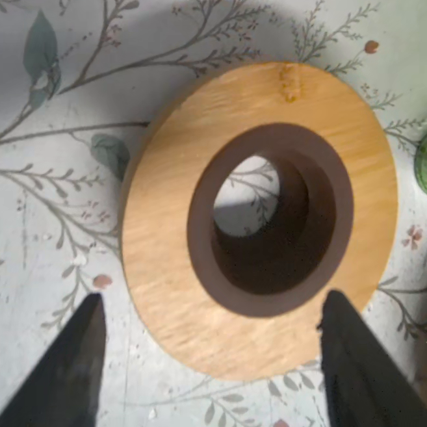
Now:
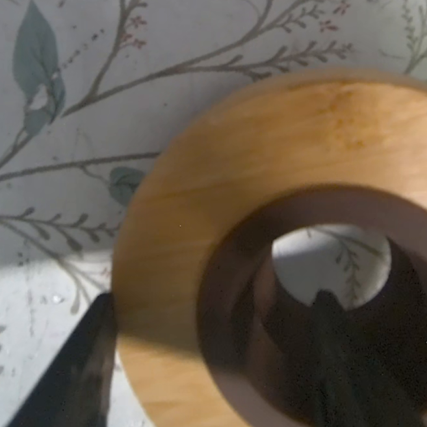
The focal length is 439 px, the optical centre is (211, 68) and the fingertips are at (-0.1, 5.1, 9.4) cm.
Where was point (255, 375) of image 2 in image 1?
[220, 265]
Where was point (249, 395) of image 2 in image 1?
[217, 277]
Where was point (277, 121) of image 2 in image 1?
[245, 85]
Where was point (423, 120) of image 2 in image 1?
[325, 86]
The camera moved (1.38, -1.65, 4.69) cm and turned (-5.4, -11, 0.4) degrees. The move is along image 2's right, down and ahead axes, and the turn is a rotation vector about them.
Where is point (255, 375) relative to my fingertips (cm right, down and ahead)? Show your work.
Same point in image 1: (220, 265)
Lens distortion: small
With the camera's turn undone = (220, 265) rotated by (5.4, 11, -0.4) degrees = (305, 221)
Disparity in y = 221 - 375 = -154 px
Pixels from centre = 221 - 68 = 153 px
Depth = (focal length * move down - pixels from centre * move ahead) / disparity = (439 * (-1.65) - 153 * 4.69) / (-154) = (-724.35 - 717.57) / (-154) = -1441.92 / (-154) = 9.4 cm
Right of the camera ≈ 0.9 cm
Down from the camera ≈ 6.1 cm
From the fingertips = (right, down, depth) - fingertips = (0.9, 6.1, 9.4) - (-0.1, 5.1, 9.4) = (1.0, 1.0, 0.0) cm
Between the fingers? yes
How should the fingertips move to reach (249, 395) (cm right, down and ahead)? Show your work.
Same point in image 1: (217, 277)
Lens distortion: small
With the camera's turn undone = (217, 277) rotated by (5.4, 11, -0.4) degrees = (302, 232)
Disparity in y = 232 - 395 = -163 px
Pixels from centre = 232 - 68 = 164 px
Depth = (focal length * move down - pixels from centre * move ahead) / disparity = (439 * (-1.65) - 164 * 4.69) / (-163) = (-724.35 - 769.16) / (-163) = -1493.51 / (-163) = 9.2 cm
Right of the camera ≈ 0.8 cm
Down from the camera ≈ 6.4 cm
From the fingertips = (right, down, depth) - fingertips = (0.8, 6.4, 9.2) - (-0.1, 5.1, 9.4) = (0.9, 1.3, -0.2) cm
Between the fingers? maybe
